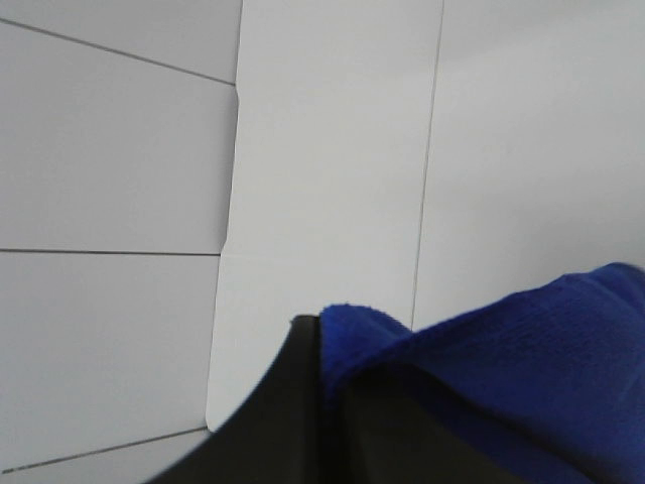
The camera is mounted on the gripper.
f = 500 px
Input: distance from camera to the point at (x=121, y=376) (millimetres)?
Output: 1027
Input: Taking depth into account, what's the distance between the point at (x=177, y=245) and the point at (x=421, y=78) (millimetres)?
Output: 627
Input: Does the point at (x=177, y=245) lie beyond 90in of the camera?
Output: no
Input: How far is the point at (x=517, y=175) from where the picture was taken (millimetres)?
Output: 608
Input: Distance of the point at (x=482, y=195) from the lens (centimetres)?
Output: 64.5
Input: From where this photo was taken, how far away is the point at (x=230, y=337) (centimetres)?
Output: 111.3
